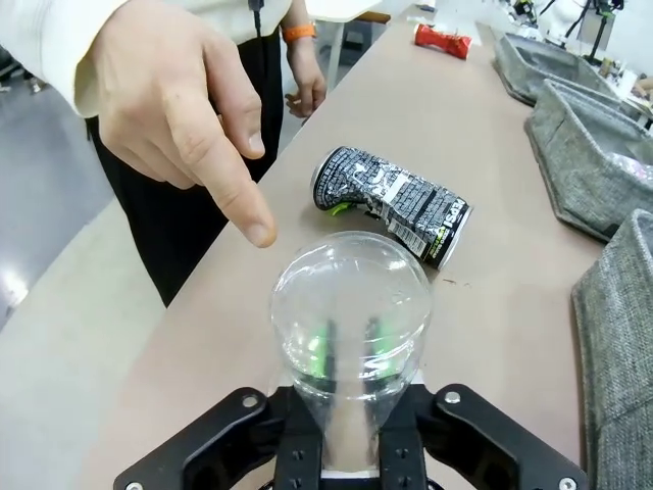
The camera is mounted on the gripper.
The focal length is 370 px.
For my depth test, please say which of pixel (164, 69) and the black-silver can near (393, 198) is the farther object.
The black-silver can near (393, 198)
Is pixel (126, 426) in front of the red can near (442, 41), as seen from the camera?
Yes
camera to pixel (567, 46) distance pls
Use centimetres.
176.1 cm
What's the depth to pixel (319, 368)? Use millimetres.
97 mm
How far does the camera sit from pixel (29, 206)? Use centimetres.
139.7 cm
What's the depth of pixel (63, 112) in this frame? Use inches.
79.6 in
